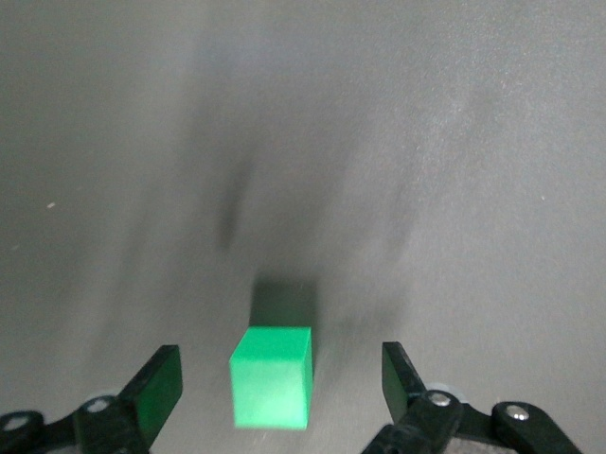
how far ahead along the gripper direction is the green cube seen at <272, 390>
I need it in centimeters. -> 0.6
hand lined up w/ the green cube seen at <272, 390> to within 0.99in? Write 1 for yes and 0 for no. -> 1
